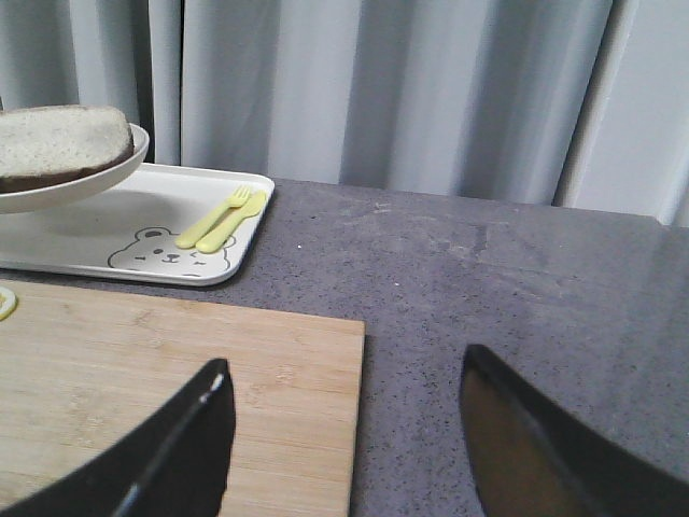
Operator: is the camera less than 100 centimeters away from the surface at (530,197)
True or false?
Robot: true
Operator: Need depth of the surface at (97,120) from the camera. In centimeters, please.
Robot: 50.3 centimeters
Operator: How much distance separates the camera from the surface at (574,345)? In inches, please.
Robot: 18.0 inches
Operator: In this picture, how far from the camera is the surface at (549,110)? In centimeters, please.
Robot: 69.8 centimeters
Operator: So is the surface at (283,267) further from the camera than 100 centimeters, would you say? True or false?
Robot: false
